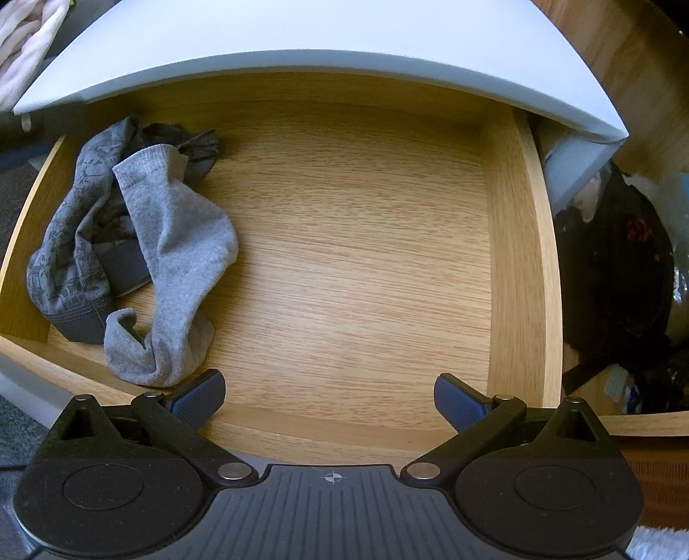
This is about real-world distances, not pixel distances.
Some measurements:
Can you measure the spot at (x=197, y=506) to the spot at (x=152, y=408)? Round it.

0.04 metres.

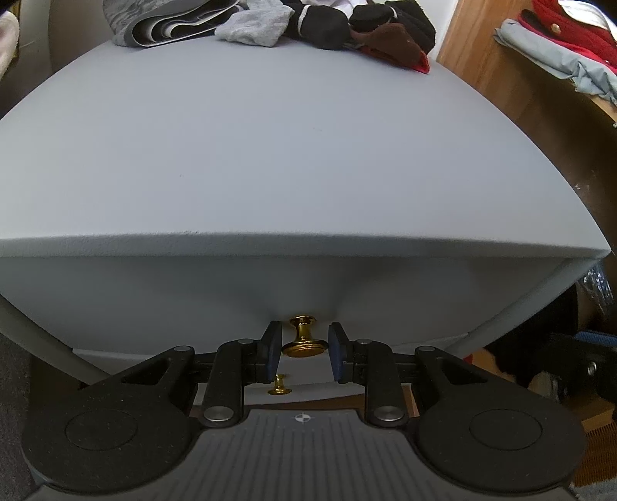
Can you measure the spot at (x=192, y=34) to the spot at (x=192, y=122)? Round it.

0.20 metres.

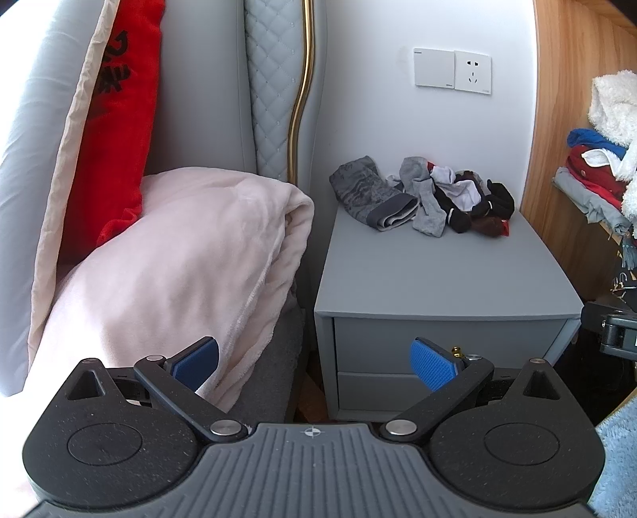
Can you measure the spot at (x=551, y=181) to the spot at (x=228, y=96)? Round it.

0.73 metres.

